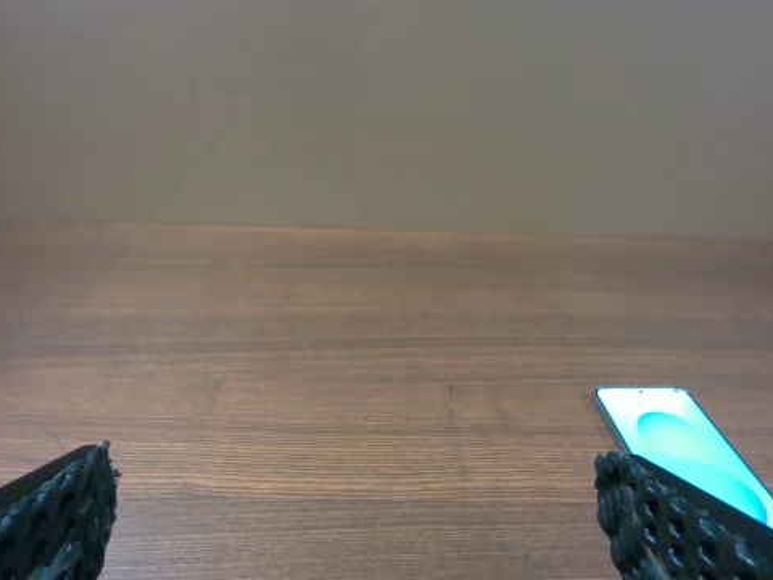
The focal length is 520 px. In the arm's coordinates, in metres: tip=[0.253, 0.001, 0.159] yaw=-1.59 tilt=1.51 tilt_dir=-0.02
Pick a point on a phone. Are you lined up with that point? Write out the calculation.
Phone: at (662, 427)
Going straight down, the gripper lands: below the image
Error right in the image: about 0.204 m
Error up in the image: about 0.192 m
Image right, in the arm's axes = (cos(yaw), sin(yaw)) = (cos(-1.59), sin(-1.59)) = (-0.019, -1.000)
Image up, in the arm's axes = (-sin(yaw), cos(yaw)) = (1.000, -0.019)
Move = error right * image right + error up * image up = 0.204 * (-0.019, -1.000) + 0.192 * (1.000, -0.019) = (0.188, -0.208) m
Target = tip + move = (0.253, 0.001) + (0.188, -0.208) = (0.441, -0.207) m
Length of the move = sqrt(0.188^2 + (-0.208)^2) = 0.280 m
Lined up (within 0.02 m)? 0.280 >= 0.02, so no
